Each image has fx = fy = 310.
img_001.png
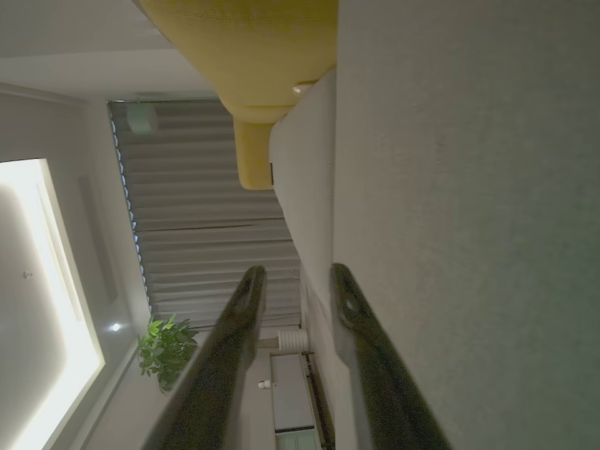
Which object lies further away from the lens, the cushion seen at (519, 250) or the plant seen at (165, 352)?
The plant, by depth.
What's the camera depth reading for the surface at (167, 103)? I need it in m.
Roughly 3.58 m.
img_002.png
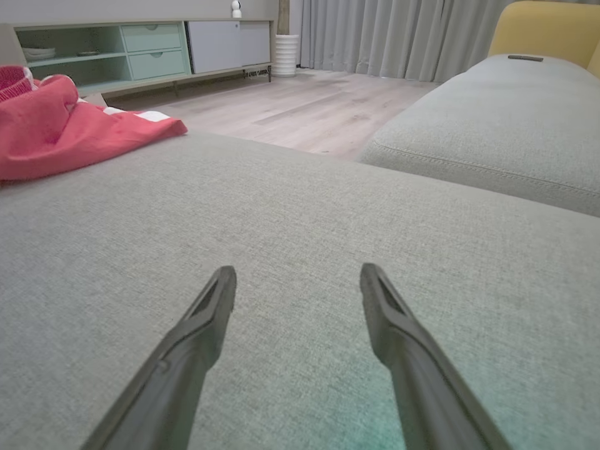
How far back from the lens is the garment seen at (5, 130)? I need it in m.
Maybe 0.25 m.
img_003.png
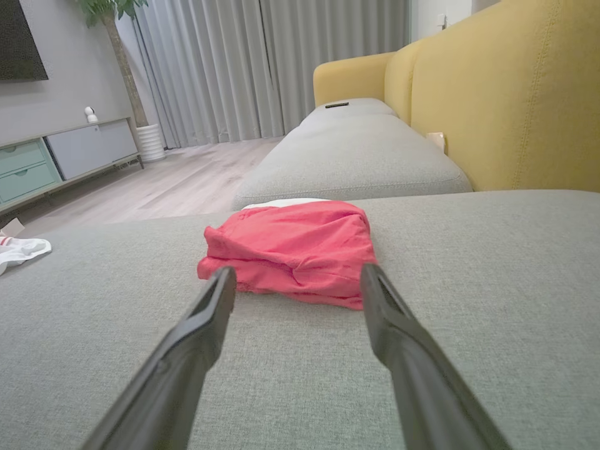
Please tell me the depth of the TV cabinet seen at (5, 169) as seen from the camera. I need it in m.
About 1.85 m from the camera.
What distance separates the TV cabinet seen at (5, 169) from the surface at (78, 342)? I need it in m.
About 2.32 m apart.
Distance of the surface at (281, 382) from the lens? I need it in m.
The surface at (281, 382) sits about 0.20 m away.
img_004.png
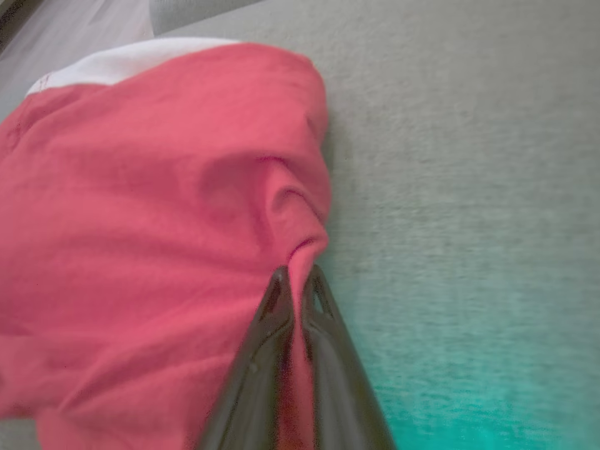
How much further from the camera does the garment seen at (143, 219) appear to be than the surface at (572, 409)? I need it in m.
Approximately 0.03 m.
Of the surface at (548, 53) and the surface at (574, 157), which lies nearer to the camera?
The surface at (574, 157), it seems.
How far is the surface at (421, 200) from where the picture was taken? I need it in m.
Around 0.11 m.
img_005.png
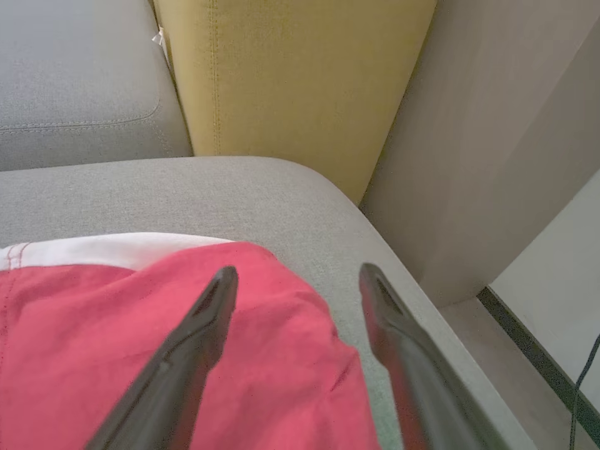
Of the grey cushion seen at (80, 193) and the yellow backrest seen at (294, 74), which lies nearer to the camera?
The grey cushion is nearer the lens.
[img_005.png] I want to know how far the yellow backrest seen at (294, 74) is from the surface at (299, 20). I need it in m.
Straight line: 0.05 m.
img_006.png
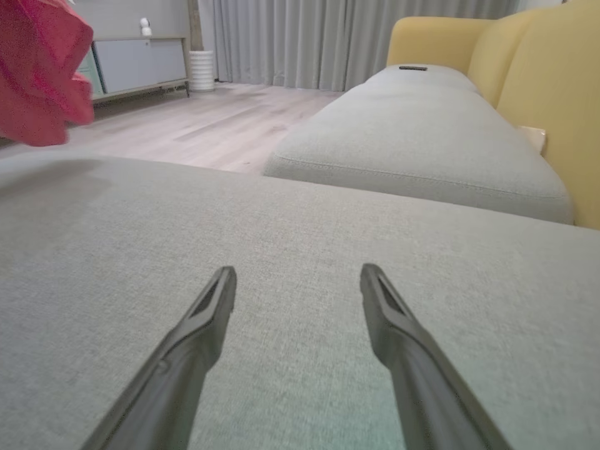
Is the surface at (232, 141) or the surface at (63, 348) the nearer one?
That would be the surface at (63, 348).
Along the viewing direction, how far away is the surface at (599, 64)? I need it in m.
I'd say 0.59 m.
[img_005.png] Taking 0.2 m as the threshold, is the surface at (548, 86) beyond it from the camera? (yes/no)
Yes.
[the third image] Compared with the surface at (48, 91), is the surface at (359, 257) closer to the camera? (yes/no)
Yes.
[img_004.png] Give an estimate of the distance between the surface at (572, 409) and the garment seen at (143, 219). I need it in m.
Straight line: 0.13 m.
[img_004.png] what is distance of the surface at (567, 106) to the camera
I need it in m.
That's 0.12 m.
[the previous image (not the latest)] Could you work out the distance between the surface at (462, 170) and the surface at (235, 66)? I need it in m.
Approximately 0.33 m.
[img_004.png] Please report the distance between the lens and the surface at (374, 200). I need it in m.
That's 0.12 m.
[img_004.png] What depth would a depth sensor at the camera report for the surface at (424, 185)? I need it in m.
I'd estimate 0.11 m.
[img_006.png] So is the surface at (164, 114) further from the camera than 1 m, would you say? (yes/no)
Yes.
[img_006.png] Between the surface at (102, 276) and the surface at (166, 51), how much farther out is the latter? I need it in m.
Around 2.45 m deeper.
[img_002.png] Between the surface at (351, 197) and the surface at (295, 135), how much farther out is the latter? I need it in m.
Close to 1.44 m.
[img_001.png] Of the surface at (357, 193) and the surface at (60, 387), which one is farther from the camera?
The surface at (60, 387) sits farther back.
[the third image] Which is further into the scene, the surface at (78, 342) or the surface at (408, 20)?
The farther one is the surface at (408, 20).
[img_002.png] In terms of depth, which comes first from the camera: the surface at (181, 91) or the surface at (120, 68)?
The surface at (120, 68) is closest.
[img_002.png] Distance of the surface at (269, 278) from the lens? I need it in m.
Looks like 0.16 m.
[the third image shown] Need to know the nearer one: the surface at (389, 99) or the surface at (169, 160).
The surface at (389, 99) is closer.
